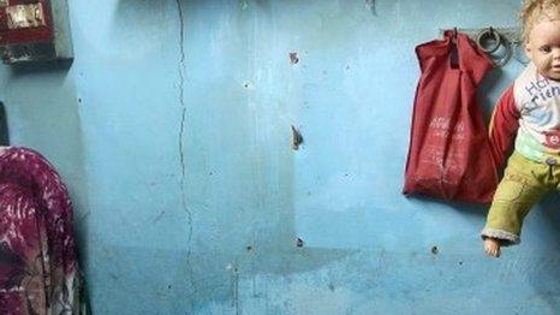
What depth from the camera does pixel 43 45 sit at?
185 cm

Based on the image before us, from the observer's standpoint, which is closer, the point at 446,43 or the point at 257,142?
the point at 446,43

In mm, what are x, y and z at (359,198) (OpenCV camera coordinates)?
(274, 139, 1658)

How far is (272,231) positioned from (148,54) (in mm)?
752

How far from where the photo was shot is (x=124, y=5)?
1819 mm

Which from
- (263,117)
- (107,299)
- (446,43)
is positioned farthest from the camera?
(107,299)

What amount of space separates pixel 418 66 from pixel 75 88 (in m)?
1.24

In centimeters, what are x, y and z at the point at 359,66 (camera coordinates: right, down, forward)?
(26, -29, 158)

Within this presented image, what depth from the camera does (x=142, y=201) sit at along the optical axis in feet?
6.34

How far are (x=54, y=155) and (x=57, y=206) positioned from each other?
0.20 meters

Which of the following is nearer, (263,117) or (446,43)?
(446,43)

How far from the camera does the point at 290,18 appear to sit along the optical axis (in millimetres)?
1640

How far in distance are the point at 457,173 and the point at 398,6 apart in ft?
1.79

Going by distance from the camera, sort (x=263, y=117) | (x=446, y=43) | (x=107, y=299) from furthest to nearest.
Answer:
(x=107, y=299), (x=263, y=117), (x=446, y=43)

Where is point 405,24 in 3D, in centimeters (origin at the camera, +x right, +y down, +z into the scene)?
(39, -41, 151)

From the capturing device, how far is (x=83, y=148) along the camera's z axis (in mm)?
1971

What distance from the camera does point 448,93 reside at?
55.1 inches

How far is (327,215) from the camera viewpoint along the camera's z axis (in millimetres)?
1709

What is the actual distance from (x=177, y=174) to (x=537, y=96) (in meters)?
1.23

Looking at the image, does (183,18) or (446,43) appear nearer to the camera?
(446,43)

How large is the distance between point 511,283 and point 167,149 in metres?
1.26

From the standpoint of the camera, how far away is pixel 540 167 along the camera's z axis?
4.15 ft

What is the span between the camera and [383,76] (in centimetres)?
156
